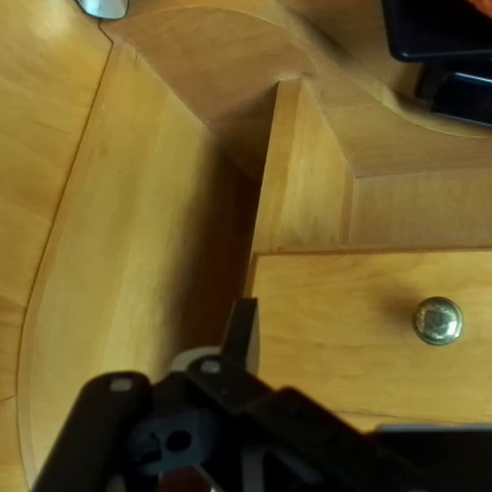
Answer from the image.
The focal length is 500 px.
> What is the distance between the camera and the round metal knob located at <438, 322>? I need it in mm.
Around 216 mm
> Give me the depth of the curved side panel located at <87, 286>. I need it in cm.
Around 29.7 cm
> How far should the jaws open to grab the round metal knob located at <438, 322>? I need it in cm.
Around 2.1 cm
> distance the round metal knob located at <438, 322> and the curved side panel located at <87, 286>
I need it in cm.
Around 20.3 cm
